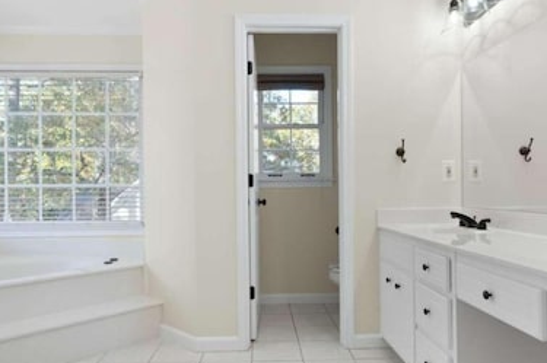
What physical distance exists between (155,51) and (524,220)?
2.36 meters

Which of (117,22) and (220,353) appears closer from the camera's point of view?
(220,353)

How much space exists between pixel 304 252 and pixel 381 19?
1.95m

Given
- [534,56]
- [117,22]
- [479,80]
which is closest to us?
[534,56]

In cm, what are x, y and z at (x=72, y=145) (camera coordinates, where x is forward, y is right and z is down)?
(322, -172, -30)

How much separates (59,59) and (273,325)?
2.81 metres

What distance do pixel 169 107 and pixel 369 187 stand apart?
4.53 ft

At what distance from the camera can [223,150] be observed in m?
2.37

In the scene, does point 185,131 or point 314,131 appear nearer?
point 185,131

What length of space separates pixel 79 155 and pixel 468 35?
304cm

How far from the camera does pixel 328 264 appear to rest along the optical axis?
3.36m

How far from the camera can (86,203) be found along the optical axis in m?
3.24

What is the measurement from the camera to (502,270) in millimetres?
1232

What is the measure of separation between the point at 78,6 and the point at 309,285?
2917mm

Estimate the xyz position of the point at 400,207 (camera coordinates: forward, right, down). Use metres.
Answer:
(2.42, 0.80, 0.17)

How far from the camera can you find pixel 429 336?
5.60 feet

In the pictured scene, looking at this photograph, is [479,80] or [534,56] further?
[479,80]

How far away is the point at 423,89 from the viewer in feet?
8.00

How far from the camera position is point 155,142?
2547 mm

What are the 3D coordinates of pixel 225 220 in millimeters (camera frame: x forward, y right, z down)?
(2370, -305, 251)

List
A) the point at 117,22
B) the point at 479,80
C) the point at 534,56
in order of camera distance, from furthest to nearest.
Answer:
1. the point at 117,22
2. the point at 479,80
3. the point at 534,56

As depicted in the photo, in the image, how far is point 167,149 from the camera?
2.48 meters

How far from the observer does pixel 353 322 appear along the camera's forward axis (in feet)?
7.86
